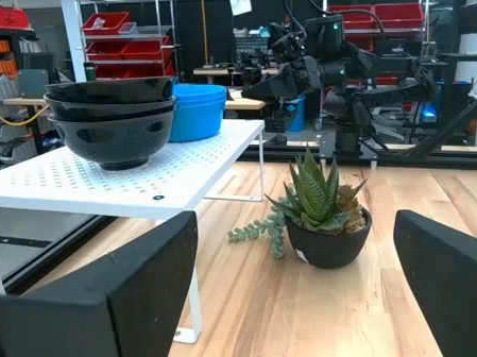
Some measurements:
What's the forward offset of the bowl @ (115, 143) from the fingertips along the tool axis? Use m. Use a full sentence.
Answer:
The approach depth from the fingertips to the bowl @ (115, 143) is about 0.197 m.
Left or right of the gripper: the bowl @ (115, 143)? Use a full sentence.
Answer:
The lateral correction needed for the bowl @ (115, 143) is to the left.
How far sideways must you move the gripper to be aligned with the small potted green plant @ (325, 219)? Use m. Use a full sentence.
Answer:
Relative to the jaws, the side-to-side position of the small potted green plant @ (325, 219) is 0.052 m to the right.
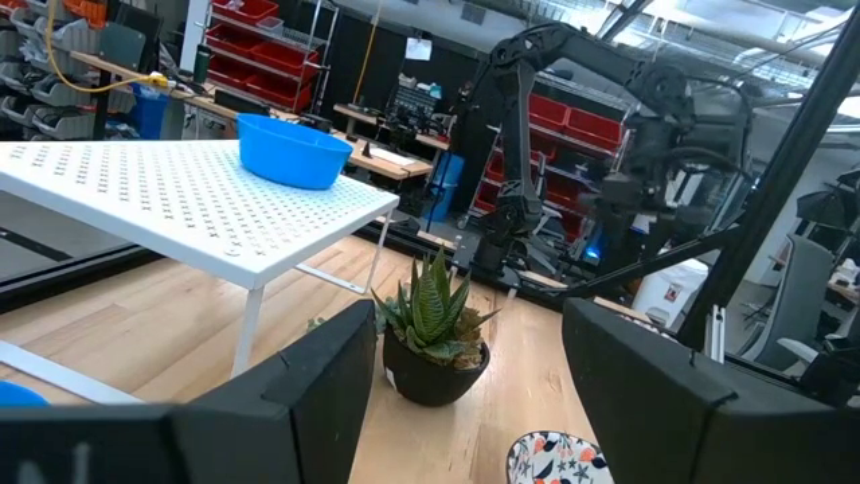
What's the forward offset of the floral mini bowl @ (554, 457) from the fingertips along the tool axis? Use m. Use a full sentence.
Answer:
The approach depth from the fingertips to the floral mini bowl @ (554, 457) is about 0.155 m.
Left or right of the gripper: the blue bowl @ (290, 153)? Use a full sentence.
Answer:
The lateral correction needed for the blue bowl @ (290, 153) is to the left.
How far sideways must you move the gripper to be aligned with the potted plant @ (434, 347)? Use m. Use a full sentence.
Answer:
Relative to the jaws, the side-to-side position of the potted plant @ (434, 347) is 0.010 m to the left.
